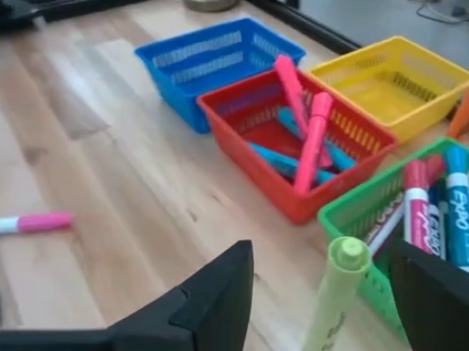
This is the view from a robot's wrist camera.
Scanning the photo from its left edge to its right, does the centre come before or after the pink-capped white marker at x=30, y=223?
after

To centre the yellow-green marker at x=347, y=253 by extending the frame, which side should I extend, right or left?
right

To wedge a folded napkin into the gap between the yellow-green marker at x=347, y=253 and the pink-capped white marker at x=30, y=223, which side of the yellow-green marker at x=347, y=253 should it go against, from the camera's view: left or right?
left

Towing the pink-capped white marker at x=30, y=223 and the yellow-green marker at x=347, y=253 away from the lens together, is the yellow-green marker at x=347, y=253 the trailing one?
yes

